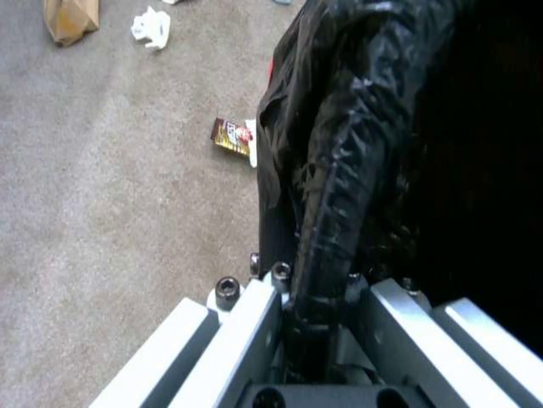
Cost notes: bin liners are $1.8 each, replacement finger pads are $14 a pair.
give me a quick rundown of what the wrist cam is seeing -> The metal gripper is at the bottom of the view with black plastic, like a bag, bunched between its jaws. Off to the left is a greyish-beige floor with a few bits of litter, including a brown and yellow wrapper, a crumpled white piece and something made of brown paper. The right side is mostly dark.
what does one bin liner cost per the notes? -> One bin liner costs $1.8.
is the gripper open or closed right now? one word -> Closed
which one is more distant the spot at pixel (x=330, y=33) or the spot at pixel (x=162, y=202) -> spot at pixel (x=162, y=202)
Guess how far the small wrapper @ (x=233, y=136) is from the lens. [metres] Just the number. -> 0.558
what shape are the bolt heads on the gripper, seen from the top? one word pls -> Round
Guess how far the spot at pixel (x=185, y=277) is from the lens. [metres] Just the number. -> 0.449
